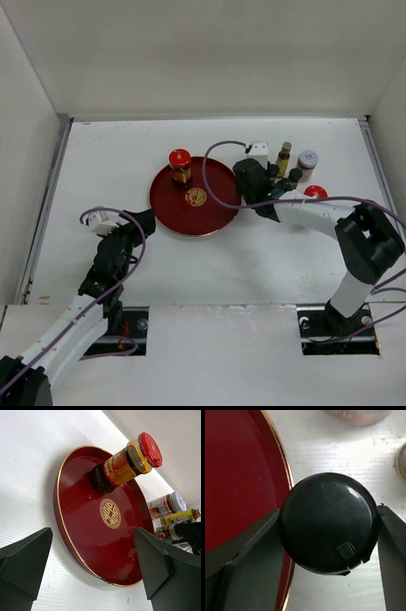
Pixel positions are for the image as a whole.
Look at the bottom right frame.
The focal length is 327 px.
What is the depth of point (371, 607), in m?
0.227
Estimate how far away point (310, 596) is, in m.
0.226
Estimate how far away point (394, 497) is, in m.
0.240
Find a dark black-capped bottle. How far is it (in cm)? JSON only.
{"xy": [329, 522], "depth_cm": 13.0}
